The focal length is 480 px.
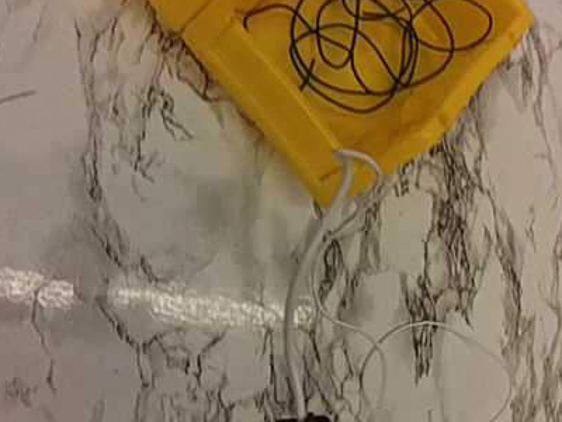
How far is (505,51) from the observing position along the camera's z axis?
0.820ft

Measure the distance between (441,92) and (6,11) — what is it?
0.796 feet

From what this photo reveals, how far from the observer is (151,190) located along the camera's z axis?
9.70 inches

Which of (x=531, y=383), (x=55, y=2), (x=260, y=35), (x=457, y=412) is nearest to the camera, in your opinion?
(x=55, y=2)

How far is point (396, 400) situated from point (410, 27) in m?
0.246

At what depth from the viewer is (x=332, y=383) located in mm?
272

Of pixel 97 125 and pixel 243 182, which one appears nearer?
pixel 97 125

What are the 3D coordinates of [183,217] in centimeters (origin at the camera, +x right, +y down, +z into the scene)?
(-5.1, 0.3, 25.1)

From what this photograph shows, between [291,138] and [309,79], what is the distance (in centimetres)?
6.3

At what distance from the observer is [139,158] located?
246 millimetres

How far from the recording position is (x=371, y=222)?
11.52 inches

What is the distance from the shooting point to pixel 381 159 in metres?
0.229

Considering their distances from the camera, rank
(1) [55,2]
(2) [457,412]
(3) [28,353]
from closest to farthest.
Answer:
(3) [28,353], (1) [55,2], (2) [457,412]

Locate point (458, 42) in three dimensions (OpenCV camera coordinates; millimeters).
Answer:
(121, -114, 302)

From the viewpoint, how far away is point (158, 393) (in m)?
0.236

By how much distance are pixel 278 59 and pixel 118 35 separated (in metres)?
0.095

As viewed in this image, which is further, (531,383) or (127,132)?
(531,383)

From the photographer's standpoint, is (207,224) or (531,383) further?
(531,383)

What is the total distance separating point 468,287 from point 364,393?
0.344 ft

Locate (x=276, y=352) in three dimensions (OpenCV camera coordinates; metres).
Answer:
(-0.003, 0.078, 0.262)

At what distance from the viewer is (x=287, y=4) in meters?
0.269

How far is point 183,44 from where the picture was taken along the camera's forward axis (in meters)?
0.260

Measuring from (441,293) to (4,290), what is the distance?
0.860 ft
